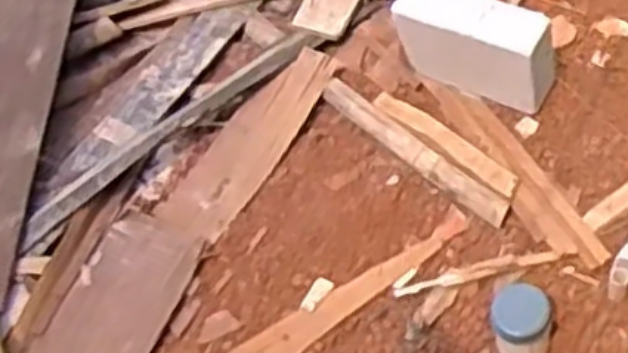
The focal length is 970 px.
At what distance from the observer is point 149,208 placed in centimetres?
183.5

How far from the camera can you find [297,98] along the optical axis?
191.5cm

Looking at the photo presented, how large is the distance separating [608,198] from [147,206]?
2.746 ft

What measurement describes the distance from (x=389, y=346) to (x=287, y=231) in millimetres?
297

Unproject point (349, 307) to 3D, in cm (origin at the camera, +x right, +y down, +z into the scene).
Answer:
(6.2, 22.3, 168.7)

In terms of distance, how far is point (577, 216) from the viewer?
1.681m

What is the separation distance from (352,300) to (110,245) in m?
0.448

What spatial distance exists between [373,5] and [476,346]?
2.382 feet

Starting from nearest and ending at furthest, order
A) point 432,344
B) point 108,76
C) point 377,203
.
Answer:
point 432,344 → point 377,203 → point 108,76

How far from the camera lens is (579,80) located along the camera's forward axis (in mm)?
1828

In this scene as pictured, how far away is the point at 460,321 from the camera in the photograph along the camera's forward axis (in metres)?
1.627

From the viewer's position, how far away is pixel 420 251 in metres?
1.708

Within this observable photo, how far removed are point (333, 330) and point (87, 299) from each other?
0.437 metres

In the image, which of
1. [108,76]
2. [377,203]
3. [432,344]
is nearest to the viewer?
[432,344]

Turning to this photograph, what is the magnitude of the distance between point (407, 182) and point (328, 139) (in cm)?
18.5

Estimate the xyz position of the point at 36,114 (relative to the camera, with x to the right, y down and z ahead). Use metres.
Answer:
(-0.505, -0.117, 1.864)

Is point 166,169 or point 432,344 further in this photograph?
point 166,169

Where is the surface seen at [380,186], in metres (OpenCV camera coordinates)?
(0.123, 0.019, 1.800)

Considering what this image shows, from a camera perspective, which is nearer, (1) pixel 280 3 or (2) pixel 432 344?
(2) pixel 432 344

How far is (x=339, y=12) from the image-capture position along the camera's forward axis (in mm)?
1954

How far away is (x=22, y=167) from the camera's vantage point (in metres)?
1.837

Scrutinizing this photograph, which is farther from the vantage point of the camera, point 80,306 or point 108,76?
point 108,76

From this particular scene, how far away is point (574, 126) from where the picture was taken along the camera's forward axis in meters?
1.781
